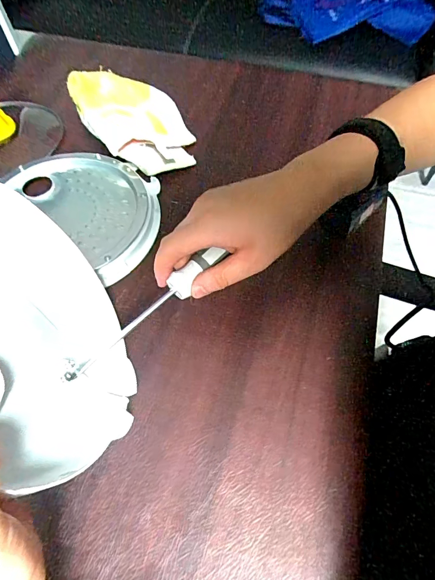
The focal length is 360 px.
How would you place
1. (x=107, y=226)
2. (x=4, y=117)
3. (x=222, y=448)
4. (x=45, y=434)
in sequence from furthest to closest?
(x=4, y=117) > (x=107, y=226) > (x=222, y=448) > (x=45, y=434)

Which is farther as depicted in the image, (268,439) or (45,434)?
(268,439)

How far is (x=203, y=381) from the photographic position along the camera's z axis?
31.4 centimetres

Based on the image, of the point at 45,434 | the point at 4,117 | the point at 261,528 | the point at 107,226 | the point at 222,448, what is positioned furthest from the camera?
the point at 4,117

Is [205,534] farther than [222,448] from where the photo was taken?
No

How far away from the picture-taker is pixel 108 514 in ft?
0.861

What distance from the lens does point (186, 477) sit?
10.79 inches

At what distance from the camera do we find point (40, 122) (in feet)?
1.731

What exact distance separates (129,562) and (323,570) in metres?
0.132

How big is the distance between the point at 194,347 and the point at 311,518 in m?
0.159

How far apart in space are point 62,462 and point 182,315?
159mm

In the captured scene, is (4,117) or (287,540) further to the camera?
(4,117)

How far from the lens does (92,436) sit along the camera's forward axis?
0.249 m

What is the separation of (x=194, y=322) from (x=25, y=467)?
17.6 cm

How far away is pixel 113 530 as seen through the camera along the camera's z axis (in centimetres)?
25.8

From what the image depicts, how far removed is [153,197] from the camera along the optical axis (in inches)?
16.45

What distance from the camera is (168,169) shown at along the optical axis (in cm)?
44.1

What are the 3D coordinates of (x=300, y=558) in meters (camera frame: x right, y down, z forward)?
(0.057, 0.183, 0.247)

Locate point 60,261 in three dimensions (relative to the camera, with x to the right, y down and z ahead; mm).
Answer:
(-132, -24, 307)

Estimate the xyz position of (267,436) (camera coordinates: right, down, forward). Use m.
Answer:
(0.040, 0.117, 0.289)

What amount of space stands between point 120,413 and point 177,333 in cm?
8.9

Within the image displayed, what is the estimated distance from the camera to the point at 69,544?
0.253m

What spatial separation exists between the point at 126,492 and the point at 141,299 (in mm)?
165
